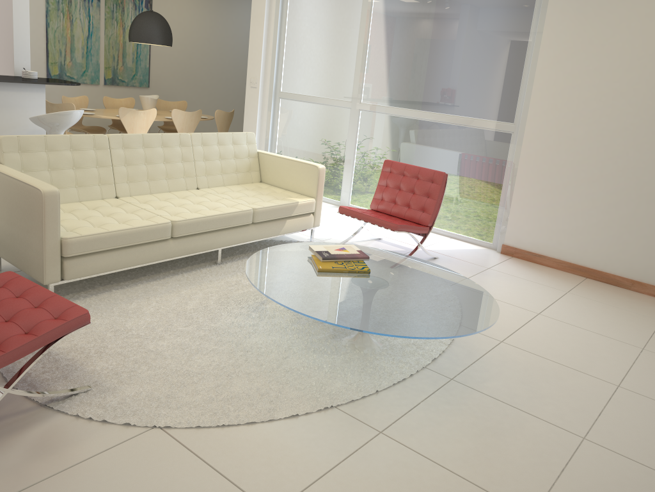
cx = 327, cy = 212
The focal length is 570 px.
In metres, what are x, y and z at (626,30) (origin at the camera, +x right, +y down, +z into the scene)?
(2.50, -1.52, 4.74)

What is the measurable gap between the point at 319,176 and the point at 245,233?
0.97m

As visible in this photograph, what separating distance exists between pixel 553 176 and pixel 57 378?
173 inches

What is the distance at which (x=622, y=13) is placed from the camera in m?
4.75

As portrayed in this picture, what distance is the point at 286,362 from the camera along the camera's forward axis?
3086mm

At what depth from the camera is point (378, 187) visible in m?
5.49

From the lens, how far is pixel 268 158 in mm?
5515

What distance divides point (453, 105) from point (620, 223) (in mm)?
1966

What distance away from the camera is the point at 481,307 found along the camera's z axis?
10.1ft

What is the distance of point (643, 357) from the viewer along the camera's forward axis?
364cm

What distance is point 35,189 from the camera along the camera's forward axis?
3.30 meters

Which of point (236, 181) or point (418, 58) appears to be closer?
point (236, 181)

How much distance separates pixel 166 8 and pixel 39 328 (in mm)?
8285

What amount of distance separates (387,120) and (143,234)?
11.3ft

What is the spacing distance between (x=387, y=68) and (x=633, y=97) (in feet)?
8.33

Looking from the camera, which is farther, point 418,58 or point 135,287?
point 418,58

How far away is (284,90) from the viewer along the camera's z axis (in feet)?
24.0

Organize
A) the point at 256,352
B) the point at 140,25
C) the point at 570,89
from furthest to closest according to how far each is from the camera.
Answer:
the point at 140,25, the point at 570,89, the point at 256,352

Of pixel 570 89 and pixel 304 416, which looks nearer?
pixel 304 416

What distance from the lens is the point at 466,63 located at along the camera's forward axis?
5.73 meters

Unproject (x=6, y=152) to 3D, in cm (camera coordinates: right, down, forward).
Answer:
(-216, -40, 381)

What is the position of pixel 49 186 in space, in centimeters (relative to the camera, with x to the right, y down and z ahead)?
(-163, -15, 332)

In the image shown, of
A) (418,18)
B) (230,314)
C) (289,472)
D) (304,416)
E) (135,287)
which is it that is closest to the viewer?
(289,472)
